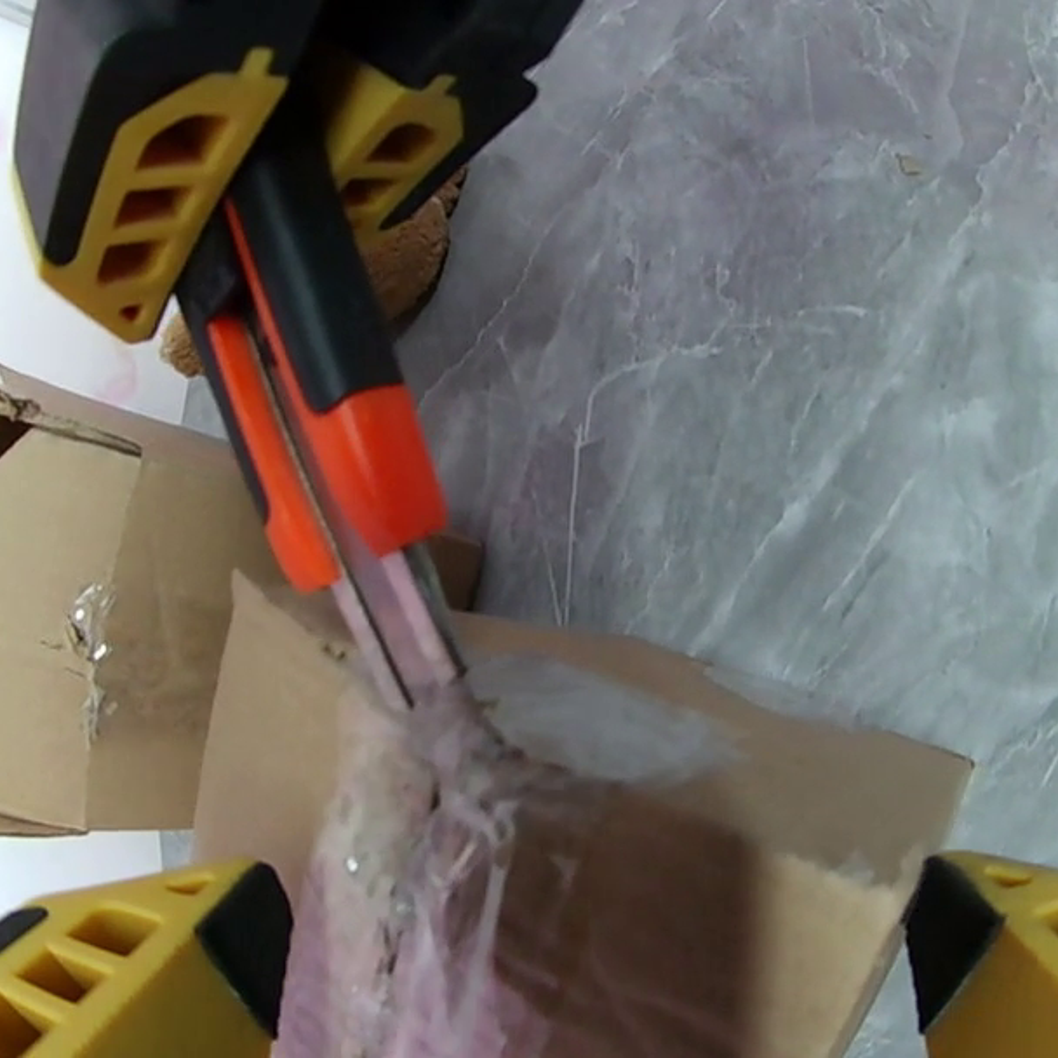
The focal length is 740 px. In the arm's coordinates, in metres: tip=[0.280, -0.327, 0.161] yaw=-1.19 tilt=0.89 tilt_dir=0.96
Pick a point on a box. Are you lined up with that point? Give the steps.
Box: at (100, 531)
Going straight down, the gripper lands at: (621, 904)
Error right in the image: about -0.164 m
Error up in the image: about 0.071 m
Image right, in the arm's axes = (cos(yaw), sin(yaw)) = (cos(-1.19), sin(-1.19)) = (0.372, -0.928)
Image up, in the arm's axes = (-sin(yaw), cos(yaw)) = (0.928, 0.372)
Move = error right * image right + error up * image up = -0.164 * (0.372, -0.928) + 0.071 * (0.928, 0.372) = (0.005, 0.179) m
New position = tip + move = (0.280, -0.327) + (0.005, 0.179) = (0.285, -0.148) m
Length of the move = sqrt(0.005^2 + 0.179^2) = 0.179 m
Lined up (within 0.02 m)? 0.179 >= 0.02, so no
